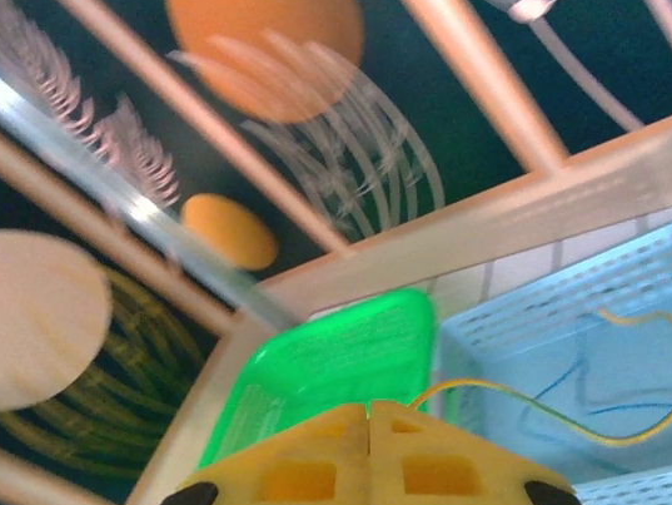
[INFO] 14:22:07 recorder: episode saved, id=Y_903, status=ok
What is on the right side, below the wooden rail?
A light blue plastic basket
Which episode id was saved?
Y_903
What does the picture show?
A tilted, blurry view past yellow gripper fingers of a green tray and a light blue basket holding cables, next to a wooden rack with cables hanging on it.
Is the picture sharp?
No, it is blurry, especially toward the upper left.
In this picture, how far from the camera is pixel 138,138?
75.4cm.
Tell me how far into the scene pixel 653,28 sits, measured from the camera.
40.9cm.
